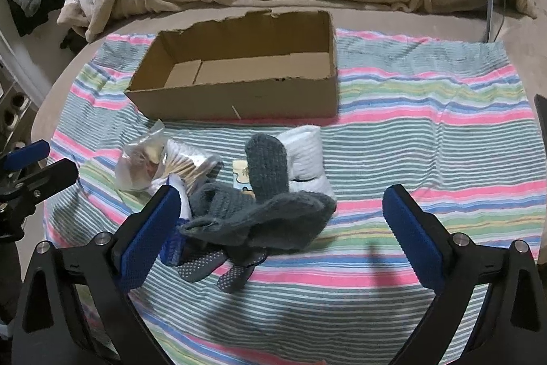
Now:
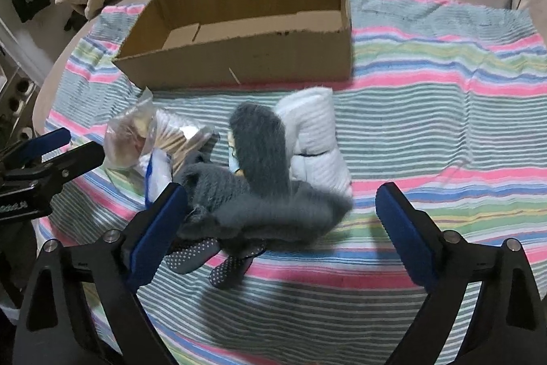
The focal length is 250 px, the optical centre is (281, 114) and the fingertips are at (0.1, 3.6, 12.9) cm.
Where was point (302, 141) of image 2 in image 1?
[295, 169]
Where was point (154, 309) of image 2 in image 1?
[165, 313]
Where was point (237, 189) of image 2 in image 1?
[246, 203]
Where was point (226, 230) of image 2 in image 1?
[234, 237]
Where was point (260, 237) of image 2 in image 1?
[262, 245]
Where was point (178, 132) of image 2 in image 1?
[188, 160]
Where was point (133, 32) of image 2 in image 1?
[142, 66]
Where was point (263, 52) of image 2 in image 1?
[263, 94]
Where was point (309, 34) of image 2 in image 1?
[302, 80]
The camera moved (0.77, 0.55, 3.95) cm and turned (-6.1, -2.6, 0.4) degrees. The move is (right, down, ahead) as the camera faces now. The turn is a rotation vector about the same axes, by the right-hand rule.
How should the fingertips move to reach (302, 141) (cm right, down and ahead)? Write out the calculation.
In image 1: (295, 169)
Lens distortion: small
With the camera's turn undone = (295, 169) rotated by (6.1, 2.6, -0.4) degrees = (306, 142)
Shift in x = 306 − 302 = 4 px, too small to triangulate
Depth ≈ 16.5 cm
Right of the camera = (x − centre x) × depth / focal length = (302 − 281) × 16.5 / 250 = 1.4 cm
Down from the camera = (y − centre y) × depth / focal length = (141 − 114) × 16.5 / 250 = 1.8 cm
From the fingertips = (right, down, depth) − fingertips = (1.4, 1.8, 16.5) − (0.1, 3.6, 12.9) = (1.3, -1.8, 3.6) cm
Between the fingers? no
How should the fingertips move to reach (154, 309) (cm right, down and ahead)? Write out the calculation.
In image 1: (165, 313)
Lens distortion: large, but it mostly cancels out here
With the camera's turn undone = (165, 313) rotated by (6.1, 2.6, -0.4) degrees = (187, 270)
Shift in y = 270 − 309 = -39 px
Pixels from centre = 270 − 114 = 156 px
Depth = (focal length × move down − pixels from centre × move ahead) / shift = (250 × 0.55 − 156 × 3.95) / (-39) = (137.5 − 616.2) / (-39) = -478.7 / (-39) = 12.3 cm
Right of the camera ≈ -9.4 cm
Down from the camera ≈ 14.3 cm
From the fingertips = (right, down, depth) − fingertips = (-9.4, 14.3, 12.3) − (0.1, 3.6, 12.9) = (-9.5, 10.7, -0.6) cm
Between the fingers? no
